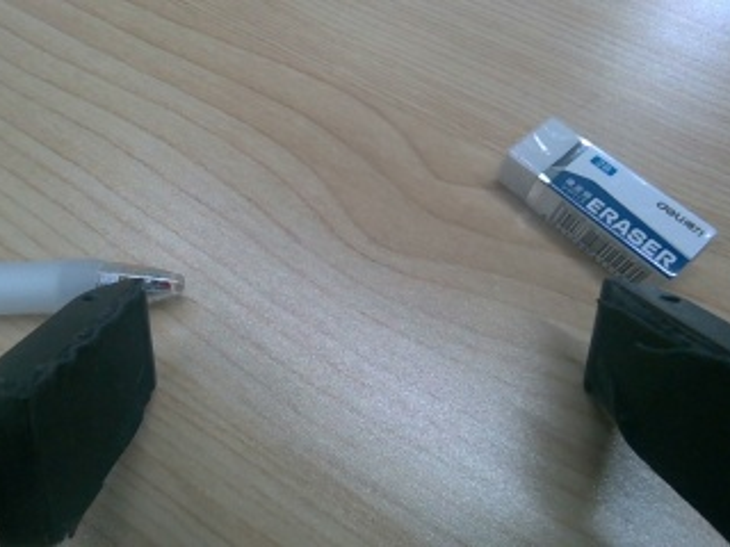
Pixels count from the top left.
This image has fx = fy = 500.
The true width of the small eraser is 2.2 cm.
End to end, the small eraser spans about 4.3 cm.
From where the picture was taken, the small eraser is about 10.4 cm away.
